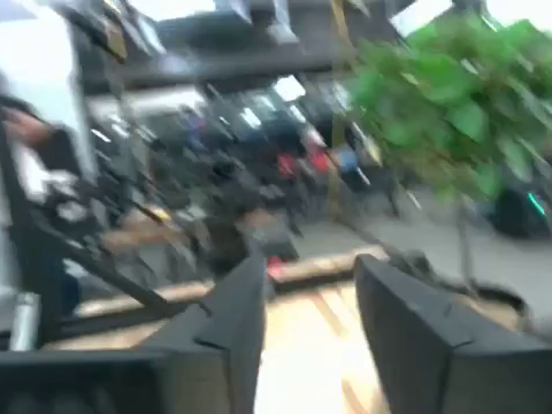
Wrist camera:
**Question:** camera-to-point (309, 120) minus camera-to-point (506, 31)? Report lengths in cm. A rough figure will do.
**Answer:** 380

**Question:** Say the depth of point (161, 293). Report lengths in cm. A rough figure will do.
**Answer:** 88

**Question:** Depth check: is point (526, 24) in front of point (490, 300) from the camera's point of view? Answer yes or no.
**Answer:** Yes

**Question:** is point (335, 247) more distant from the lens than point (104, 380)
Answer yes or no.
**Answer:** Yes

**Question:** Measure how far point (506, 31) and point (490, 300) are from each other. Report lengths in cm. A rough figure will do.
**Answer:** 30

